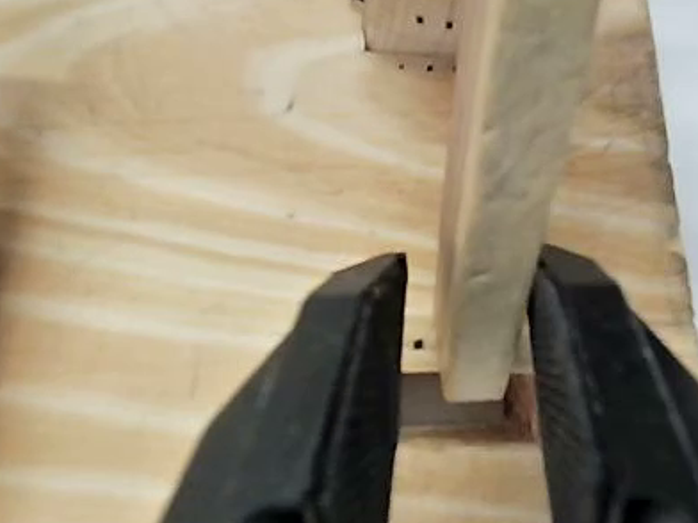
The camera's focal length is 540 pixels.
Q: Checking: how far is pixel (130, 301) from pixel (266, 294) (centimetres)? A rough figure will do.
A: 3 centimetres
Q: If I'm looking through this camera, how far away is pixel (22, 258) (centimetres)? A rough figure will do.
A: 12 centimetres
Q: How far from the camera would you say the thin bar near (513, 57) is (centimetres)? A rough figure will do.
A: 6 centimetres
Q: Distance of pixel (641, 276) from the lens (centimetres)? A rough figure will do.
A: 11 centimetres
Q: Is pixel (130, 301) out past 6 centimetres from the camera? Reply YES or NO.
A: YES
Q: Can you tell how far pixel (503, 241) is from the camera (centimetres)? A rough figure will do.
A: 7 centimetres
